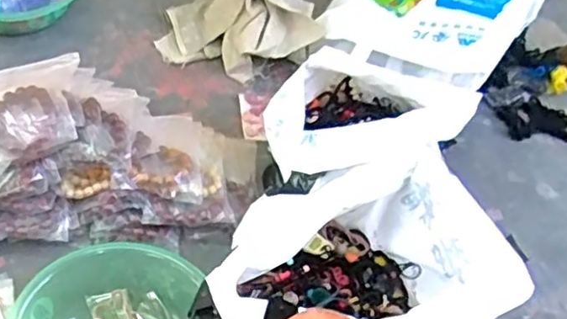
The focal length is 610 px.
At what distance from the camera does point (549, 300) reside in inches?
32.97

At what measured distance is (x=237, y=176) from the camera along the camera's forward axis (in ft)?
2.762

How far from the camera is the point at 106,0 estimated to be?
1069 millimetres

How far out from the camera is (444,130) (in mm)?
865

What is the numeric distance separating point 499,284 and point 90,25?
0.749 meters

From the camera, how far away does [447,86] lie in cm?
90.1

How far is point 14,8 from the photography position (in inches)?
35.72

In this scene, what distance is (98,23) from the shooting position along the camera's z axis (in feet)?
3.377

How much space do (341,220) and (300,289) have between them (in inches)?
5.45

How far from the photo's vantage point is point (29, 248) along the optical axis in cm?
72.4

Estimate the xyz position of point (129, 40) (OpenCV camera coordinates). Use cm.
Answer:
(-25.9, -19.5, 101.4)

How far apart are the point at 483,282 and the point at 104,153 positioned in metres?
0.428

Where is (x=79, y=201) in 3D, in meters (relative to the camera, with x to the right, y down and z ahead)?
(-0.253, 0.051, 0.726)

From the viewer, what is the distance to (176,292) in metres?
0.695

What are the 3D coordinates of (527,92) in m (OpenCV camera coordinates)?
(0.381, -0.102, 1.095)

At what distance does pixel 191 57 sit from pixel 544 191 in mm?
570

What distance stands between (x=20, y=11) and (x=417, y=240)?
0.669 meters

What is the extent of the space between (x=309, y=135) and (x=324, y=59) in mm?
106
